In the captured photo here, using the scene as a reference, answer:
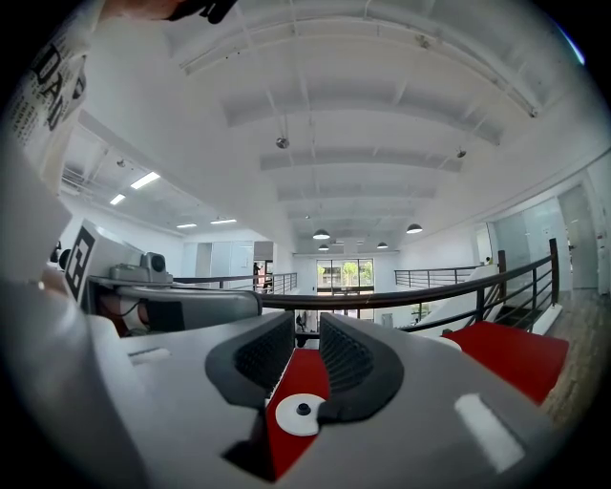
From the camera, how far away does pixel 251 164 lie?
9.291ft

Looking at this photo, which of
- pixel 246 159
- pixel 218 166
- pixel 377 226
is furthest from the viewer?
pixel 377 226

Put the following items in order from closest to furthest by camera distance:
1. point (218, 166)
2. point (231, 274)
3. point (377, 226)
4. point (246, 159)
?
1. point (218, 166)
2. point (246, 159)
3. point (231, 274)
4. point (377, 226)

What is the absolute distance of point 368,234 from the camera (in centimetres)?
680.3

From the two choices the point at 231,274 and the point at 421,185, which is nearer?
the point at 421,185

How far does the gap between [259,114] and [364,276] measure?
7.172 metres

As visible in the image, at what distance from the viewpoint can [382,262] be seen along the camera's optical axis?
6670mm

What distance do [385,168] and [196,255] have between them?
7835 millimetres

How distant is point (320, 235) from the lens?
13.296ft

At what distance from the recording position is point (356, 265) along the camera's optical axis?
6937 millimetres

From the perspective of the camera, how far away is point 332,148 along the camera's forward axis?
8.993 feet

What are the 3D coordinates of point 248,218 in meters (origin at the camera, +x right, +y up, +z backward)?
(-1.385, 0.546, -3.103)

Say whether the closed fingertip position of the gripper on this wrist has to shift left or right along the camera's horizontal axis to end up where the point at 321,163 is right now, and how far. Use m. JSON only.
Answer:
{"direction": "right", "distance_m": 0.269}

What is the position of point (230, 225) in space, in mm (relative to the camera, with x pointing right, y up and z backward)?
(-3346, 692, -5625)

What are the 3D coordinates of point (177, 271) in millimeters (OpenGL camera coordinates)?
(-6258, -1395, -5309)

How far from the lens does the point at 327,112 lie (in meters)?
1.799

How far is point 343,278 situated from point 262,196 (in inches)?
209.03

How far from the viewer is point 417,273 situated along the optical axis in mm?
5038

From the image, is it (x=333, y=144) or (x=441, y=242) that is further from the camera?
(x=441, y=242)

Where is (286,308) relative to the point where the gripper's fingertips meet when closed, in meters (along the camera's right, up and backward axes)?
(-0.121, -0.318, -0.658)

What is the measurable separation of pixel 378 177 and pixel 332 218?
2394 mm

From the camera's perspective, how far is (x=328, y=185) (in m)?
4.075

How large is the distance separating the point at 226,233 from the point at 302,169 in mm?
4264

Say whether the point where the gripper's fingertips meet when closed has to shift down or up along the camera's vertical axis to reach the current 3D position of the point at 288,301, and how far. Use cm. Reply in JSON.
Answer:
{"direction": "down", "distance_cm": 27.5}

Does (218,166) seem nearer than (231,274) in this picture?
Yes

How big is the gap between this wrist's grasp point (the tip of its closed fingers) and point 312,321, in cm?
778.2

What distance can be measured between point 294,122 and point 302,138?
0.425 m
